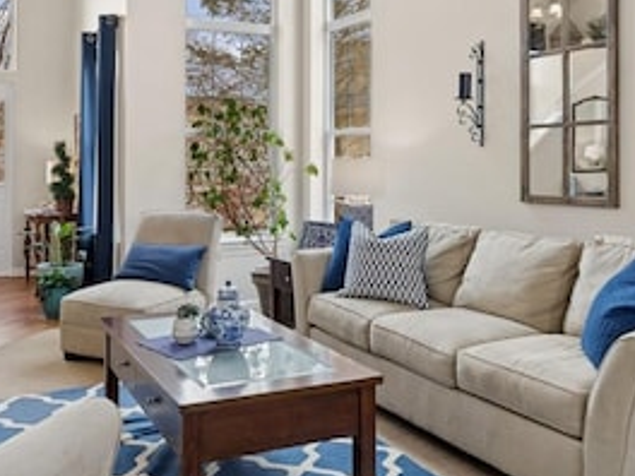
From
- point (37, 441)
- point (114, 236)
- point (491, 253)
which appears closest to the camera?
point (37, 441)

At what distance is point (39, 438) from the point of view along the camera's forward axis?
1.17 m

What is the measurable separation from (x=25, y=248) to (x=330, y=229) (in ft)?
12.7

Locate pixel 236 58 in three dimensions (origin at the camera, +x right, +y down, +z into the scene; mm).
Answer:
(-652, -1439, 5621)

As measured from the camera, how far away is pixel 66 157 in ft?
22.6

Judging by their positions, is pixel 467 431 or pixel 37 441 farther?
pixel 467 431

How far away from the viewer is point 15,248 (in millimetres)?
7234

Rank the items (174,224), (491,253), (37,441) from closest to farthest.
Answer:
(37,441), (491,253), (174,224)

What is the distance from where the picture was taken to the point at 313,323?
388 cm

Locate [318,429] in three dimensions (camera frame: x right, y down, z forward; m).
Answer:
(-0.01, 0.59, 2.38)

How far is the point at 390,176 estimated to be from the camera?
4864 millimetres

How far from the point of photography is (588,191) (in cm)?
348

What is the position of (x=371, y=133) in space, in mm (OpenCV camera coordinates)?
(365, -748, 5071)

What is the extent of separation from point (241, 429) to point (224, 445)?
0.07 metres

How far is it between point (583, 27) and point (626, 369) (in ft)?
6.00

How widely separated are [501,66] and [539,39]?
299mm

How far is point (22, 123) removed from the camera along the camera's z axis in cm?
712

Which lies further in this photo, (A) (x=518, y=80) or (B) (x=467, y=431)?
(A) (x=518, y=80)

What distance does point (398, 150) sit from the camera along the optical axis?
4.79 m

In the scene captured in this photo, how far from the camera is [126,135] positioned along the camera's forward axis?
5.14m

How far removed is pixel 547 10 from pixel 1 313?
14.3 ft

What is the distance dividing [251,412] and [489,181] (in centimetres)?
229

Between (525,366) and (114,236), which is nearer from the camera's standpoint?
(525,366)
